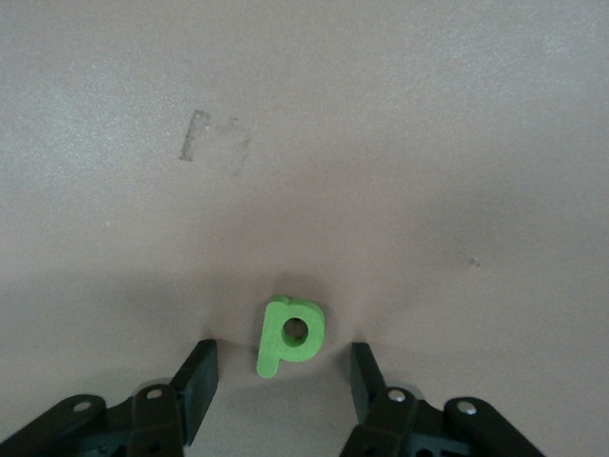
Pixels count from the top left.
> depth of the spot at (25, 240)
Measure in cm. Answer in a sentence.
In this image, the depth of the spot at (25, 240) is roughly 14.6 cm.
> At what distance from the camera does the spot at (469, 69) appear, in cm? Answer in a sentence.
The distance from the camera to the spot at (469, 69) is 13.3 cm.
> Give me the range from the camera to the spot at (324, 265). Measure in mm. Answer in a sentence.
In this image, the depth of the spot at (324, 265) is roughly 144 mm.
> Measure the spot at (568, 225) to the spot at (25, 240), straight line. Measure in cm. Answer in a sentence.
In the real scene, the spot at (568, 225) and the spot at (25, 240) are separated by 21.2 cm, point to point.
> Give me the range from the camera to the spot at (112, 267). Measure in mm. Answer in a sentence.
The range from the camera to the spot at (112, 267) is 146 mm.
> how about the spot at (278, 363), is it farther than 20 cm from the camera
Nope.
